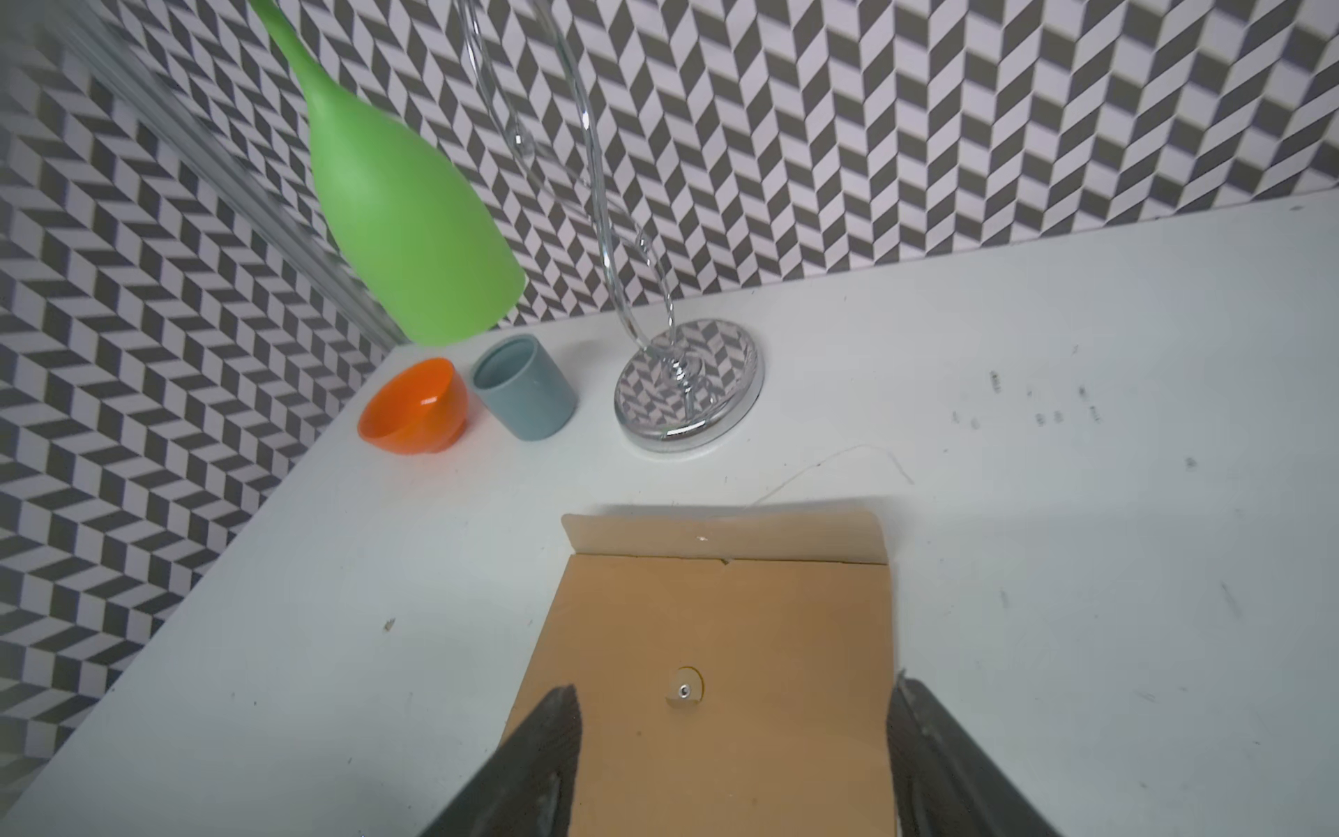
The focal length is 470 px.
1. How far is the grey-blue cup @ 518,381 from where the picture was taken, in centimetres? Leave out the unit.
42.5
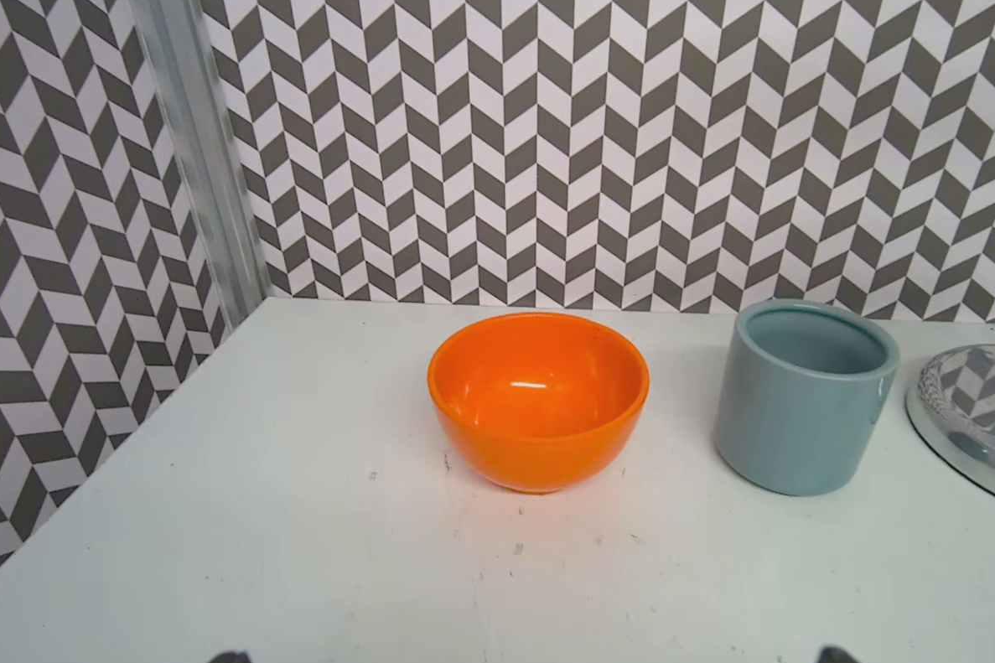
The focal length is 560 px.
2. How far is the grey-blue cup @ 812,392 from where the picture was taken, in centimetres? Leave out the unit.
27.5
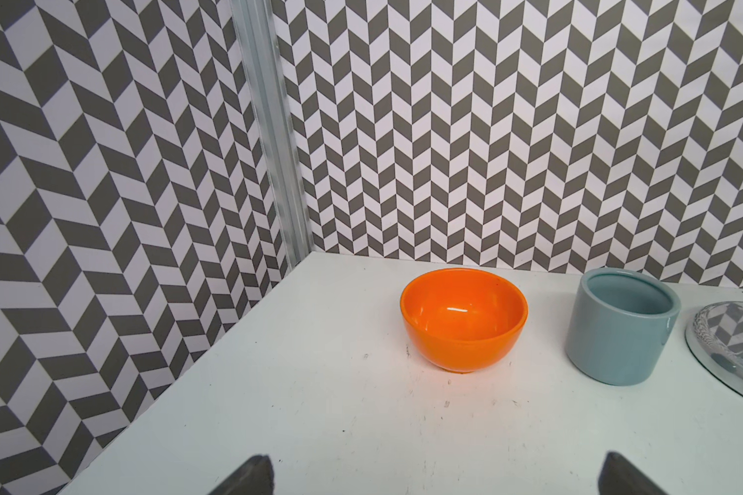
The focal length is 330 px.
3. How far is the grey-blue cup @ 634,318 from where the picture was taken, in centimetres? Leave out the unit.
26.6
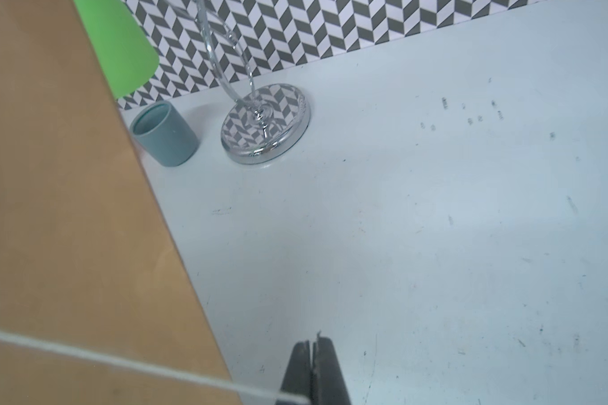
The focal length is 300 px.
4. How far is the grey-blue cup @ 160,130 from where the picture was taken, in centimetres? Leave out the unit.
43.8
